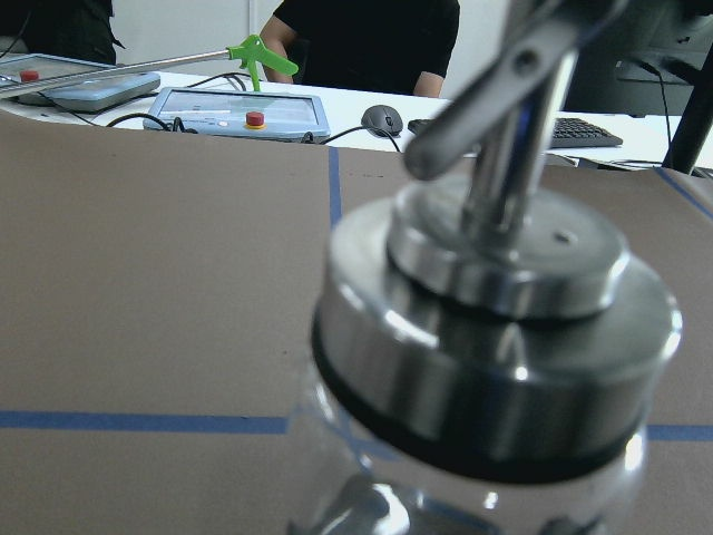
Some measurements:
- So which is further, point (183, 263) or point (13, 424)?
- Given point (183, 263) and point (13, 424), the farther one from the lens is point (183, 263).
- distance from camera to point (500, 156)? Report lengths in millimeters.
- The camera sees point (500, 156) at a depth of 130 mm.
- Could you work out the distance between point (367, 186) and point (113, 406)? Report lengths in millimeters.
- Point (367, 186) and point (113, 406) sit about 323 mm from each other.
